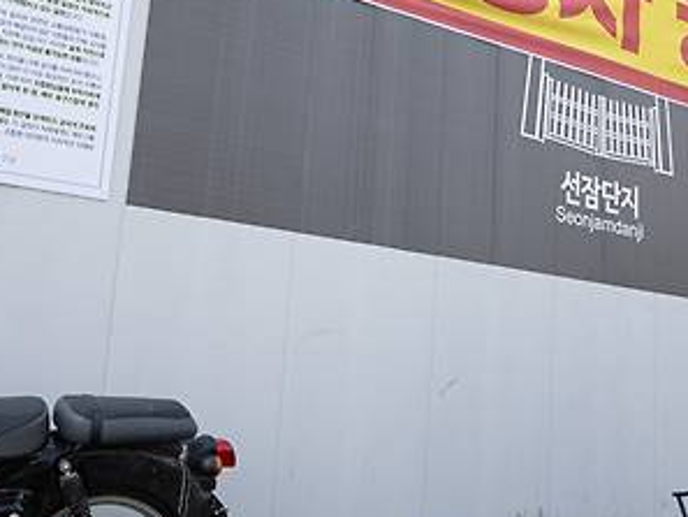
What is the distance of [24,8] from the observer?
3.91 meters

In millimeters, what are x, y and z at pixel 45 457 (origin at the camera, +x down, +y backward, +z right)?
(607, -3073, -910)

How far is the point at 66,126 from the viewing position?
3.91m

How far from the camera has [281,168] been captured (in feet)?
14.1

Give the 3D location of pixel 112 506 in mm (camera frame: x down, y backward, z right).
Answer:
(788, -3190, -734)

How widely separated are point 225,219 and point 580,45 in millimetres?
2307

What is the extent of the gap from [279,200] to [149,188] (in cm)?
57

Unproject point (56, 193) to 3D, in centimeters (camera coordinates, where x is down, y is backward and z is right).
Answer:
(-26, -387, -111)

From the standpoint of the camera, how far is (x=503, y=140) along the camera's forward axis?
192 inches

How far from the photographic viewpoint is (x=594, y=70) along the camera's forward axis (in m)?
5.22

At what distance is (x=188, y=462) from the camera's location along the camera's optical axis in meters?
3.26

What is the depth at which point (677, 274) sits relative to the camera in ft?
17.7

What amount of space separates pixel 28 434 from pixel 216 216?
138 cm

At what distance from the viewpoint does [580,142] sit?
202 inches

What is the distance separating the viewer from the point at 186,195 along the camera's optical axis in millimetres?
4087
